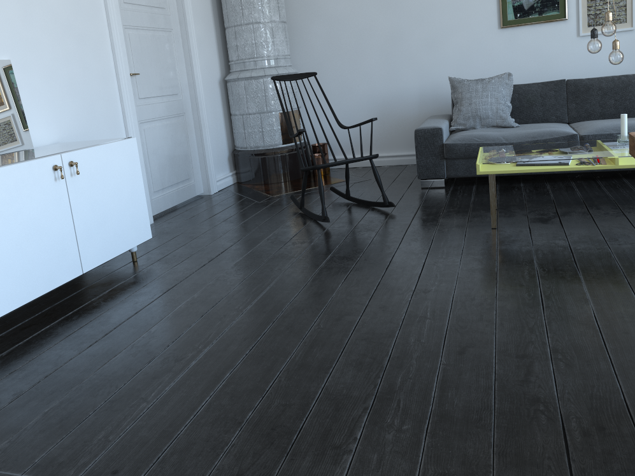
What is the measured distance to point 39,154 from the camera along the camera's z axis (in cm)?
569

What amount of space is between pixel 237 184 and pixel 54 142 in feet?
7.55

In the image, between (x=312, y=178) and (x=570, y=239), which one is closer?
(x=570, y=239)

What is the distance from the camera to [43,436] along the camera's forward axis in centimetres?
176

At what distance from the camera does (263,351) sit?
2121 millimetres

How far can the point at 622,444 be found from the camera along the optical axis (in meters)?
1.46

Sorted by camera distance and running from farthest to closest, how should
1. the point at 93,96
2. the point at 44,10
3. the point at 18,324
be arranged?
the point at 93,96 > the point at 44,10 > the point at 18,324

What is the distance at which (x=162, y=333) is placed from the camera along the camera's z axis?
2.36 m

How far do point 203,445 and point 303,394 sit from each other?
343mm

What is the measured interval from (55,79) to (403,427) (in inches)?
116

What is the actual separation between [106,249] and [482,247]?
199cm

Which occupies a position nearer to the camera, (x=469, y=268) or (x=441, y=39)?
(x=469, y=268)

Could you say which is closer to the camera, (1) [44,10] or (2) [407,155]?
(1) [44,10]

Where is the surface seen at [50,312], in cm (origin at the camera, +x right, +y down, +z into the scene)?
(-127, 35, 273)

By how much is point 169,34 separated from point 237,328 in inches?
127

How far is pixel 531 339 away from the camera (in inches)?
78.5

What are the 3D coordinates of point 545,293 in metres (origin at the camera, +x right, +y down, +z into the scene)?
(0.93, 0.22, 2.34)

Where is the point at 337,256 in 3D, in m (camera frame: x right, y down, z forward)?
(0.11, 0.10, 3.07)

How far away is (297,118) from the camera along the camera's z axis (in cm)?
538

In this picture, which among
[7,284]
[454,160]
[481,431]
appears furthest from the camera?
[454,160]

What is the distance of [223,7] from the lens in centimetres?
511

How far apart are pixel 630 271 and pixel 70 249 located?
2.58m

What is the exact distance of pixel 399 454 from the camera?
1.51m
